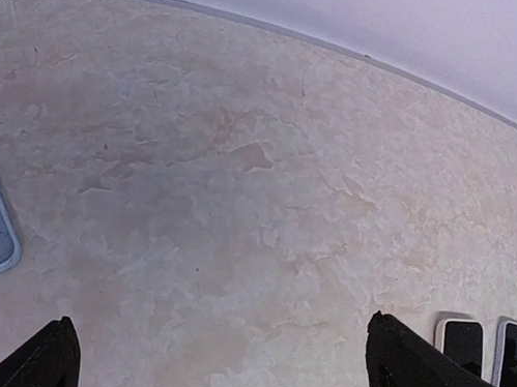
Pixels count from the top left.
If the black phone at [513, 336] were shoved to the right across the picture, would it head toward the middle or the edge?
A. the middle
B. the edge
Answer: B. the edge
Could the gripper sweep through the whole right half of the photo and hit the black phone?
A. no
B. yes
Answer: B. yes
